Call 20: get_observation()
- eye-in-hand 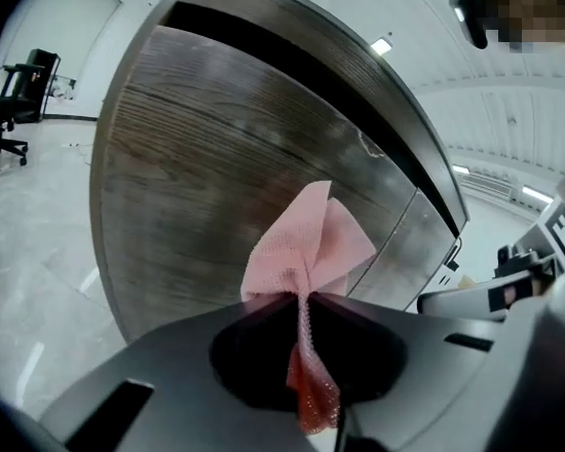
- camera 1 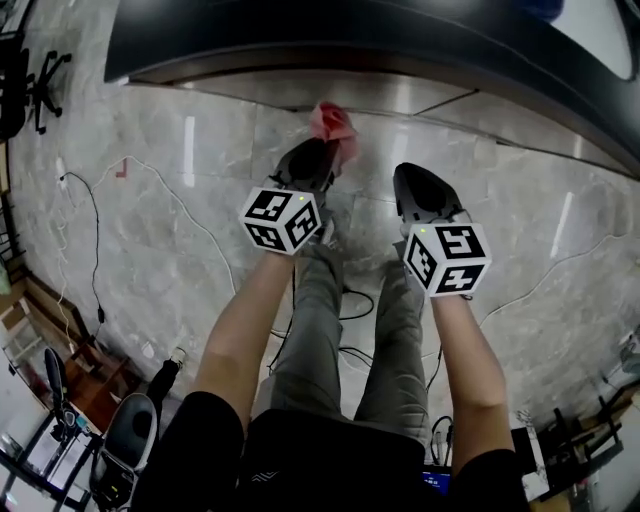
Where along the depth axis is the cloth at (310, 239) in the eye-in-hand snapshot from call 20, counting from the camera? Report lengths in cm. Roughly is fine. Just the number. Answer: 11
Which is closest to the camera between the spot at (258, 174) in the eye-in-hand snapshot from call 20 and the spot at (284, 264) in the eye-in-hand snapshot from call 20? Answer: spot at (284, 264) in the eye-in-hand snapshot from call 20
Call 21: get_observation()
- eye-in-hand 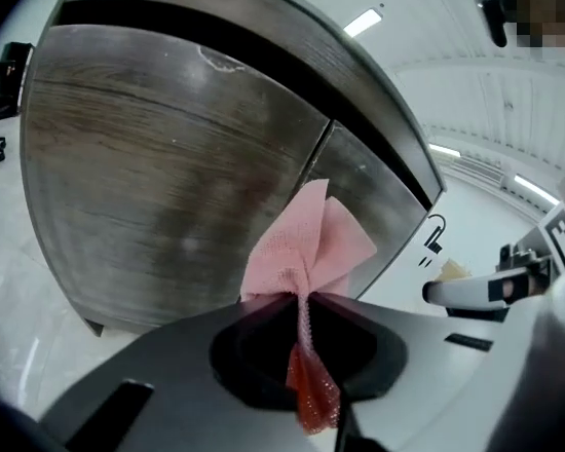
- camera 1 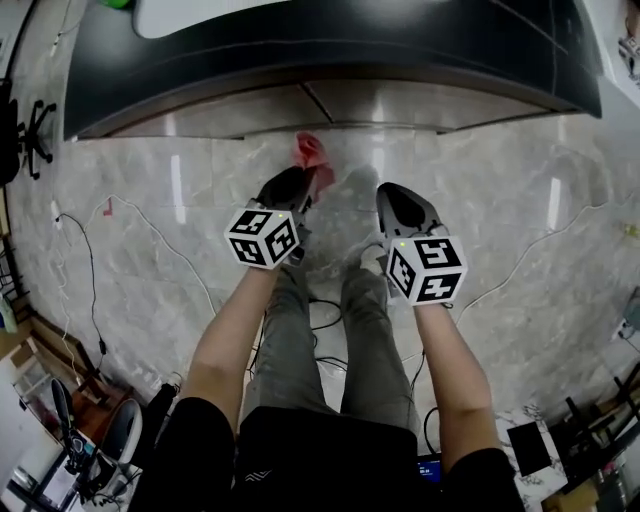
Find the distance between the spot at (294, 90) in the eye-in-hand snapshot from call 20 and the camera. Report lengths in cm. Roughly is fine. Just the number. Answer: 11
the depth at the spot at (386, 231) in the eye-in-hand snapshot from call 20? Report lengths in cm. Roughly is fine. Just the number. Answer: 21
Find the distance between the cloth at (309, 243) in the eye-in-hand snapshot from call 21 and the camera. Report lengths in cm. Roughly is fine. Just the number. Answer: 11
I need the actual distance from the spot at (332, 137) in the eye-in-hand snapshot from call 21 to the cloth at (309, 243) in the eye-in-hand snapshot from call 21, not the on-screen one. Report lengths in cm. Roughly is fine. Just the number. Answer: 13
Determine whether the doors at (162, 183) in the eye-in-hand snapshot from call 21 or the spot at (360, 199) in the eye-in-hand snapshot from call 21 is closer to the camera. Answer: doors at (162, 183) in the eye-in-hand snapshot from call 21
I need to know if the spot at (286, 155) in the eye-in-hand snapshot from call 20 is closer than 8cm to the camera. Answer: Nope
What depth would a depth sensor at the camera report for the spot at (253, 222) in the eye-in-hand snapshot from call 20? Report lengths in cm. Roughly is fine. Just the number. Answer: 15
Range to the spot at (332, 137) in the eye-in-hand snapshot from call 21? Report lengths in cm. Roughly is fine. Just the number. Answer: 16
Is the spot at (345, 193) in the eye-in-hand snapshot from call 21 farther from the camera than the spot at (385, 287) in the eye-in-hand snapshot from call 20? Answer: Nope
